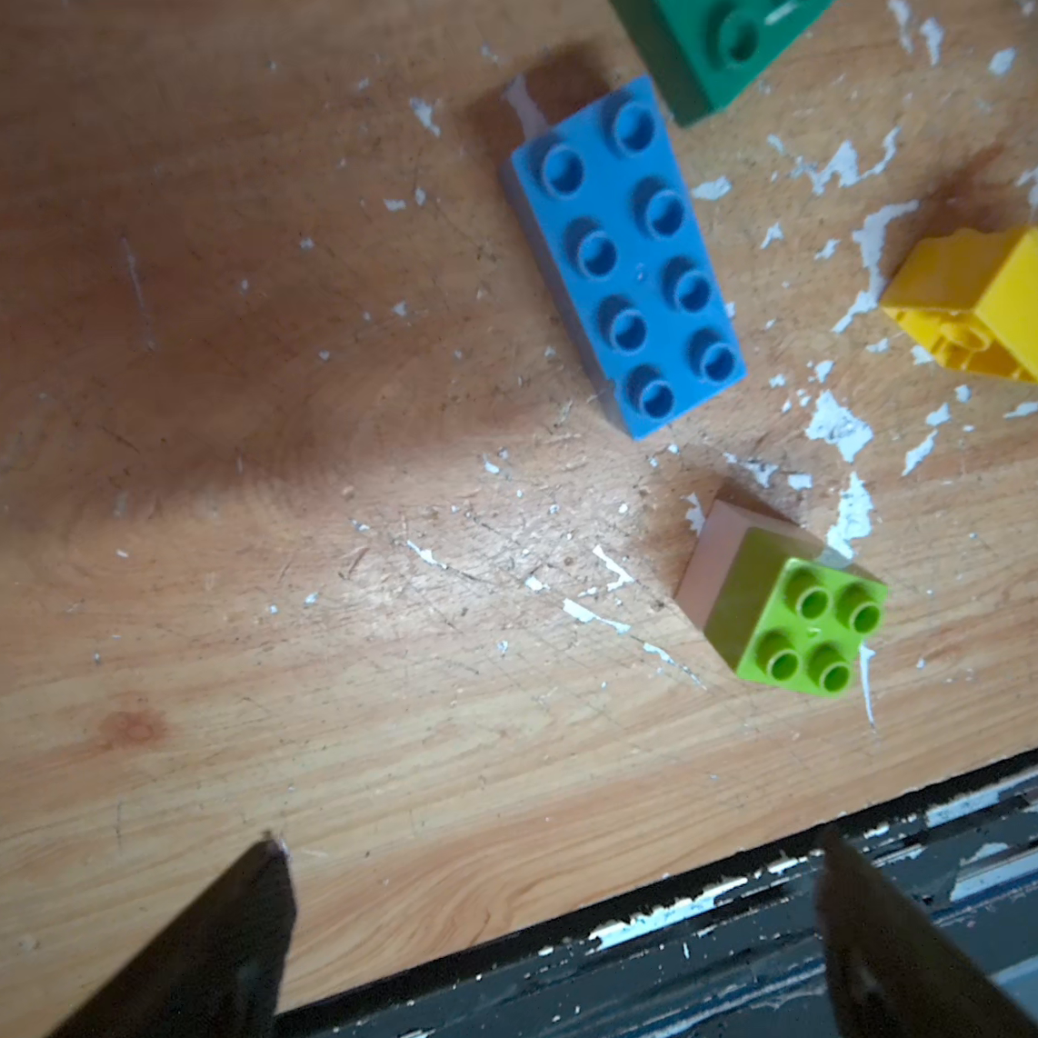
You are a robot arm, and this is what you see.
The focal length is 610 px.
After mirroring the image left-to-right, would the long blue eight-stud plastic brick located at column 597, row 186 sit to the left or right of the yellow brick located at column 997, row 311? right
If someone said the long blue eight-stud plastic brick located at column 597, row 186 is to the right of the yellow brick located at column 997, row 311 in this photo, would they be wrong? yes
